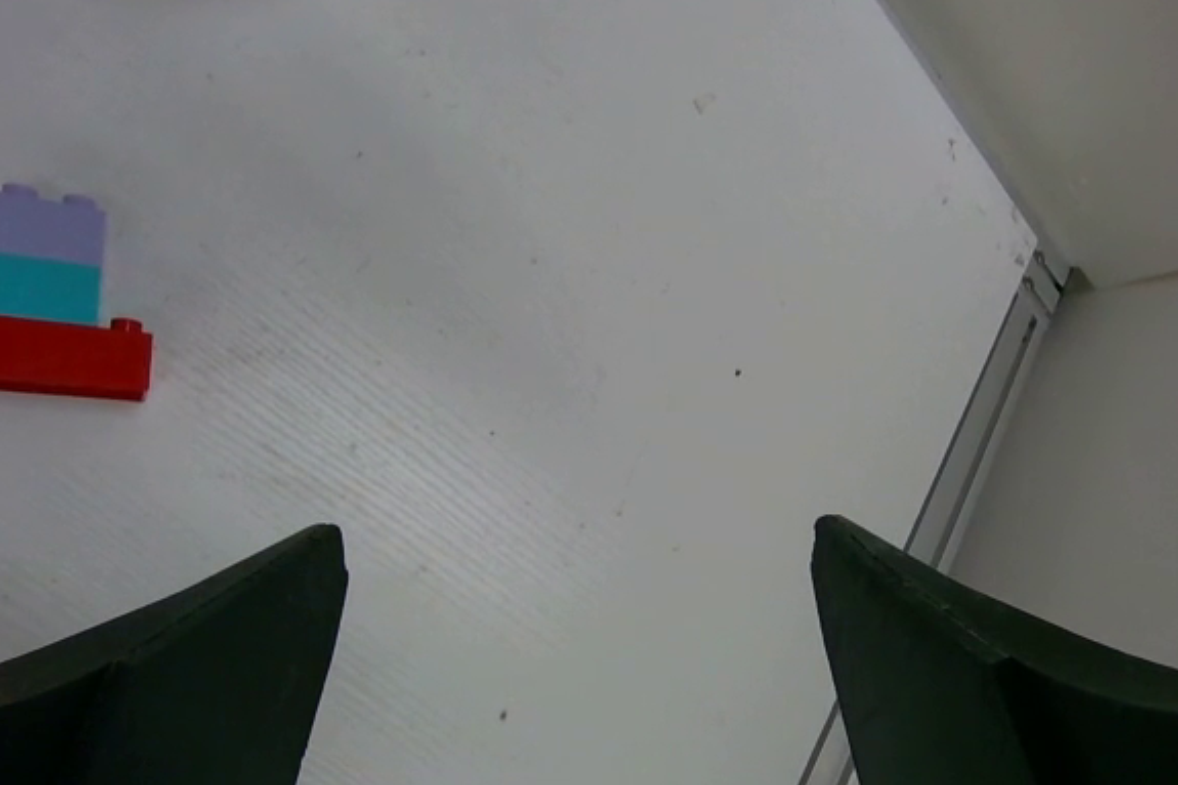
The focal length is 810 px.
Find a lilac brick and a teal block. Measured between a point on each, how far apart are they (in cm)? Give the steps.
Lilac brick: pixel (25, 224), depth ≈ 24.6 cm
Teal block: pixel (21, 285), depth ≈ 24.4 cm
Difference in the image plane ≈ 1.9 cm
Depth difference = 24.6 − 24.4 = 0.2 cm
Distance = √(difference in the image plane² + depth difference²) = √(1.9² + 0.2²) = 1.9 cm
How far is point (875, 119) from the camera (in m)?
0.515
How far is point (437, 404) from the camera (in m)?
0.344
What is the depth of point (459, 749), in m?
0.336
